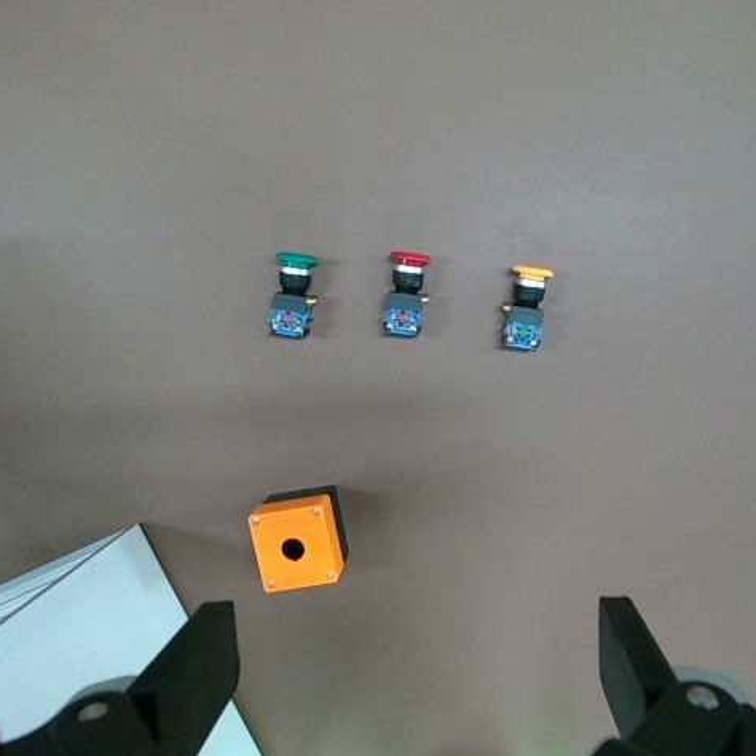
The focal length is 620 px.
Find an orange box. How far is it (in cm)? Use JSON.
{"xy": [297, 527], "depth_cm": 57.3}
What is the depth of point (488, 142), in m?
0.580
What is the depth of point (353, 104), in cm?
57.5
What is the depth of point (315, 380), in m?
0.614
